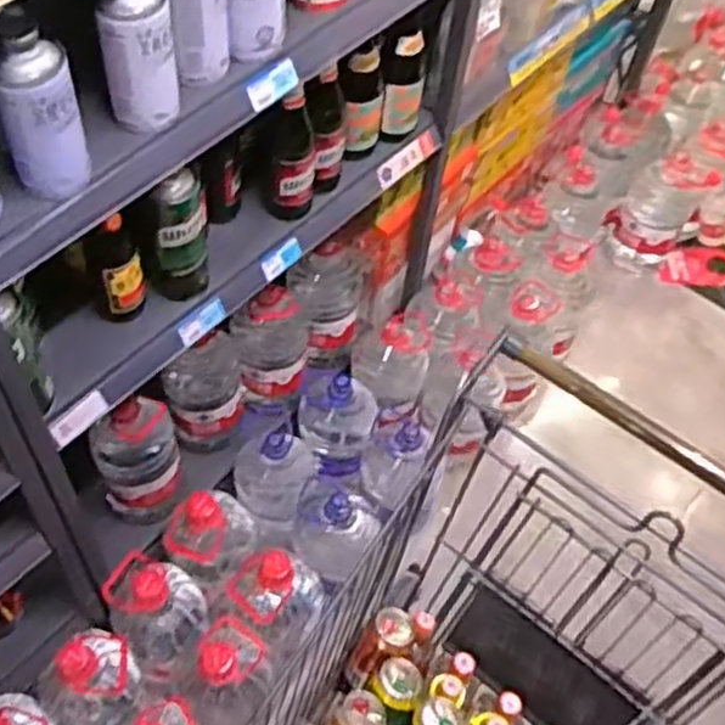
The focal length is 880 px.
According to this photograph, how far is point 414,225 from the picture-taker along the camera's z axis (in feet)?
5.677

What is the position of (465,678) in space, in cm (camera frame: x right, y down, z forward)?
(12.5, 39.9, 116.1)

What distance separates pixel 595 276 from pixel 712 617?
52.27 inches

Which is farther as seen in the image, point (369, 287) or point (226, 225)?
point (369, 287)

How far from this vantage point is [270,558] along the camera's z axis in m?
1.453

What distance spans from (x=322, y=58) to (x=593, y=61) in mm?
1162

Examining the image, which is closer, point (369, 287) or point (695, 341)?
point (369, 287)

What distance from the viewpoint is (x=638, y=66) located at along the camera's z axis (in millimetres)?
2230

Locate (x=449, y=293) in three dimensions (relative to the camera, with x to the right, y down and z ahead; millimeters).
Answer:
(168, -139, 1786)

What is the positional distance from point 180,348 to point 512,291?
0.826 m

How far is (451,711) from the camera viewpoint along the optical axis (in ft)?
3.690

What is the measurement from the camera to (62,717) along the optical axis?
1.314 meters

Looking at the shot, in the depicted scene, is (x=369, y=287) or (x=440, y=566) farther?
(x=369, y=287)

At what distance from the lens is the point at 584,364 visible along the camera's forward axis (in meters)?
2.182

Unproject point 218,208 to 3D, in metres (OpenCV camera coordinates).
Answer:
(-0.218, -0.232, 1.294)

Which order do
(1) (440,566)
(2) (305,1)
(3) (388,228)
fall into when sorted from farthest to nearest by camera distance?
1. (3) (388,228)
2. (1) (440,566)
3. (2) (305,1)

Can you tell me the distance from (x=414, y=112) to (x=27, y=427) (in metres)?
0.791

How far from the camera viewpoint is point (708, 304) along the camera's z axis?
218.2 centimetres

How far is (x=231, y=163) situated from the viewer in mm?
1247

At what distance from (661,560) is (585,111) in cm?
151.8

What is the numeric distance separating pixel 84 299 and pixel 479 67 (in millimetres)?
800

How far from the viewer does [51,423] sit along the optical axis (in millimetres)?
1127

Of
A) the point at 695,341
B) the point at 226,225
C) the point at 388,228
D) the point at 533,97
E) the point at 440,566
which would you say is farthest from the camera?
the point at 695,341
